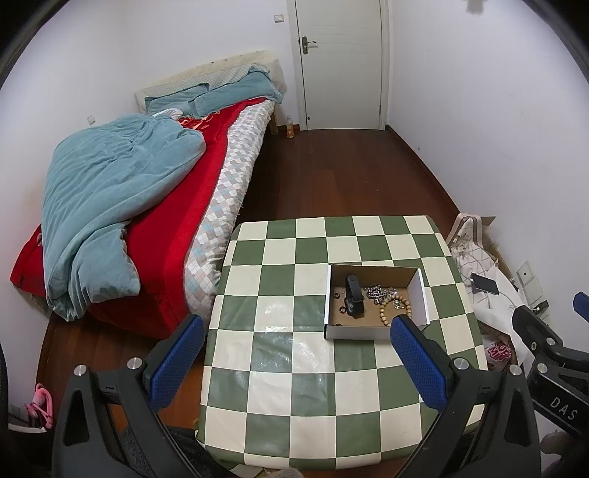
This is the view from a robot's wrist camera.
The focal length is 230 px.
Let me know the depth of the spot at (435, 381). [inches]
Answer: 2.4 in
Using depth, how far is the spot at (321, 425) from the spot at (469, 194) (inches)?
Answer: 51.8 in
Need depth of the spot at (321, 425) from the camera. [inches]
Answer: 11.3 in
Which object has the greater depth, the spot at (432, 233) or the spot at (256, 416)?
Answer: the spot at (432, 233)
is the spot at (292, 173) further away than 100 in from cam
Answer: no
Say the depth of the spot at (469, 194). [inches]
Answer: 38.5 in
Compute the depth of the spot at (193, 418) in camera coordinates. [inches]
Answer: 25.1 in
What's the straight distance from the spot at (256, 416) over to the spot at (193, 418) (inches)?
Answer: 24.1 in
